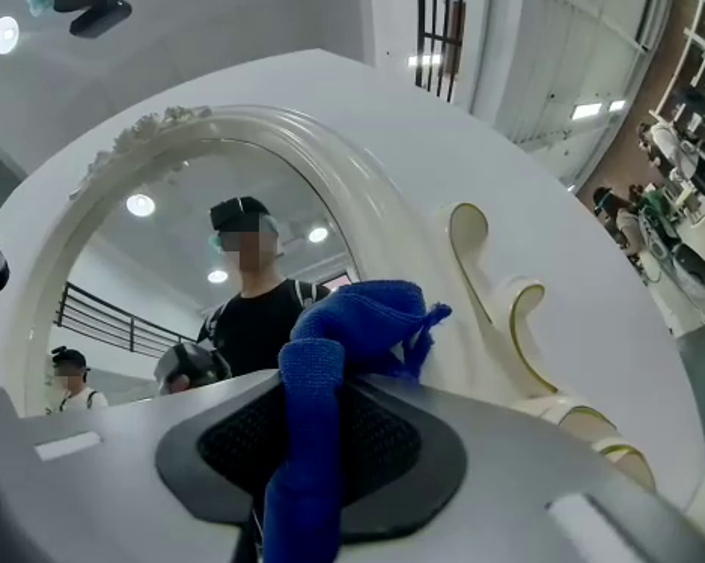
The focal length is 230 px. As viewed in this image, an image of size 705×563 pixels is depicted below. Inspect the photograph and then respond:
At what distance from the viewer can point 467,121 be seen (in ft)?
0.85

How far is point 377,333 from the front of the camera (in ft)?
0.35

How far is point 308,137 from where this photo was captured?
18.9cm

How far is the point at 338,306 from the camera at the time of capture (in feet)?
0.34

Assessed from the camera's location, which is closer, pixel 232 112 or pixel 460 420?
pixel 460 420

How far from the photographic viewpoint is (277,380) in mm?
90

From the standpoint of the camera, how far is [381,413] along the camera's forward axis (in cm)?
7.7

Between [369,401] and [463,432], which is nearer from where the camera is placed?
[463,432]

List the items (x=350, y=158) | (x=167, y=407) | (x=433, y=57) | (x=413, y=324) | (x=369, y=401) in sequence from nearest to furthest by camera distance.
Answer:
(x=167, y=407), (x=369, y=401), (x=413, y=324), (x=350, y=158), (x=433, y=57)

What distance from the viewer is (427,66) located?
7.004 feet

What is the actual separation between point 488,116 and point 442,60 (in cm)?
98.0

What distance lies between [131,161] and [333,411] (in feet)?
1.46

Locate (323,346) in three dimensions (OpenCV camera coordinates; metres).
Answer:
(-0.012, 0.028, 0.094)

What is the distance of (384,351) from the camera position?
4.32 inches

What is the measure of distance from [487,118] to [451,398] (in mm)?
2717

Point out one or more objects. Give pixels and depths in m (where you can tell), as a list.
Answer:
- mirror (155, 247)
- cloth (350, 322): 0.104 m

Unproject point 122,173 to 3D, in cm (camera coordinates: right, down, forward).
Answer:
(-36.9, -17.0, 23.2)

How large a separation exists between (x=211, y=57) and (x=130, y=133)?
166.66 inches
